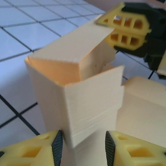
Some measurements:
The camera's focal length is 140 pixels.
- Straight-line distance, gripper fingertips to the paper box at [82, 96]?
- 34mm
